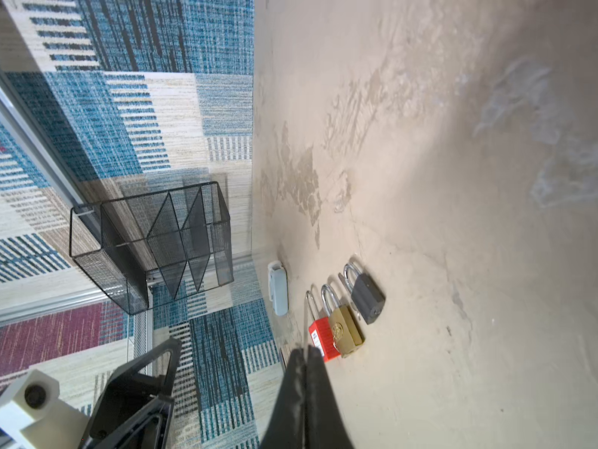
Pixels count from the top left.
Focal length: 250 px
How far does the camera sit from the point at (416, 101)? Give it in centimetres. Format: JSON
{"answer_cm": 14.4}
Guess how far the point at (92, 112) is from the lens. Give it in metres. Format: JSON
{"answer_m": 0.470}
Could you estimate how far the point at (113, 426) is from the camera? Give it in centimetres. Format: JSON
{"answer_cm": 25.4}
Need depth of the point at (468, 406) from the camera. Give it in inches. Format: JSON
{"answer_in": 5.8}
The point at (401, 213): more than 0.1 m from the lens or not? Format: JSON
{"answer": true}
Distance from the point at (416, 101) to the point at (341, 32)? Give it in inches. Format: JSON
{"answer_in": 3.9}
